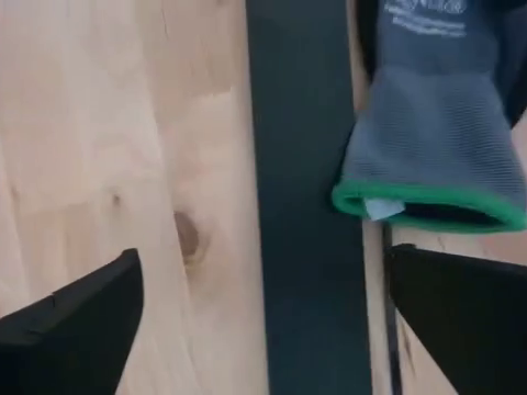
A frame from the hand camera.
Mirror the photo across its vertical centre line. From the green cuff at (461, 198), which way is the flat black strip at (302, 165) now, right or left? Right
If a spotlight sweeping sideways lit the flat black strip at (302, 165) first and then the green cuff at (461, 198), which way was it moving, right or left? Right
